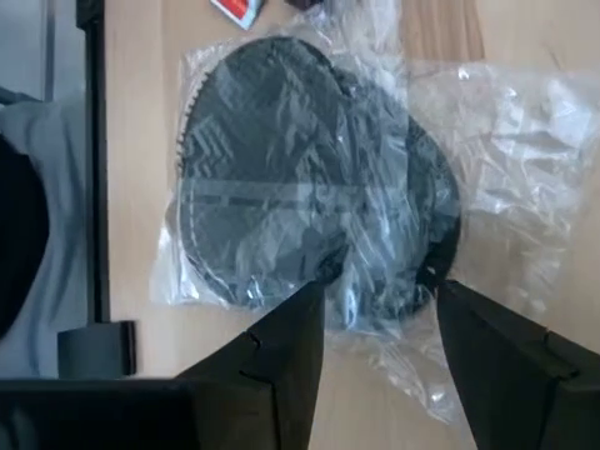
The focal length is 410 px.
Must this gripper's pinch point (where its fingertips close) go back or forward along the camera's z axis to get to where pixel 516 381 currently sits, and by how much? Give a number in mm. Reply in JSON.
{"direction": "back", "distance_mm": 44}

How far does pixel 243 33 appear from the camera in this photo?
0.18 metres

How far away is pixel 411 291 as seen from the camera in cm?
11.9

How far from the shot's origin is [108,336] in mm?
202

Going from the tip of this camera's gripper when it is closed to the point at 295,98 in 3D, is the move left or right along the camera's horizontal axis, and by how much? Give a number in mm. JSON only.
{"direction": "left", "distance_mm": 23}

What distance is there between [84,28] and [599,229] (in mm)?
273

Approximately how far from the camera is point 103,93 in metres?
0.23

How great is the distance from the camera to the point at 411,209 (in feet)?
0.39

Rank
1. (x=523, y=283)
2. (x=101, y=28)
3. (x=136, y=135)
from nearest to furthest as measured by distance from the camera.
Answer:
(x=523, y=283), (x=136, y=135), (x=101, y=28)

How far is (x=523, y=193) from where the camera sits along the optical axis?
112 millimetres

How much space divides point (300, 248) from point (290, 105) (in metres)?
0.05

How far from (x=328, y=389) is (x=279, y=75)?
110mm

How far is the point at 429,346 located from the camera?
12.3 cm

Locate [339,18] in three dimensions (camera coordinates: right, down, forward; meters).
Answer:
(0.015, -0.078, 0.152)

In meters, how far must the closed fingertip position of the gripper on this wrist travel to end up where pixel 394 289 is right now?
0.01

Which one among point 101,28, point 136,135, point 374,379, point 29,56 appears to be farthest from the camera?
point 29,56

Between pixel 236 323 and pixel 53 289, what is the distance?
16.95 inches

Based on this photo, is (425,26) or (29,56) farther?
(29,56)

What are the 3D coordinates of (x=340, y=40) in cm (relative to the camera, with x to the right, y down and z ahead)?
(1.5, -6.9, 15.0)

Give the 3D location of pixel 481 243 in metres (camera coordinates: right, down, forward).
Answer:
(0.055, 0.005, 0.118)

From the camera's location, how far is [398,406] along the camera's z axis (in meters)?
0.13

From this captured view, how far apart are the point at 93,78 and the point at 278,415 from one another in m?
0.23

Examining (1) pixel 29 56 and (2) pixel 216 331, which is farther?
(1) pixel 29 56

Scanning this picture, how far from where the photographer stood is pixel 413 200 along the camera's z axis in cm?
11.8

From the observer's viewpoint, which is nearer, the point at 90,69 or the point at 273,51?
the point at 273,51

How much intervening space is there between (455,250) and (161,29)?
183 mm

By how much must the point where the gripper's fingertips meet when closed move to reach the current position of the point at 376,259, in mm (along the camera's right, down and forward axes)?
(2, -9, 14)
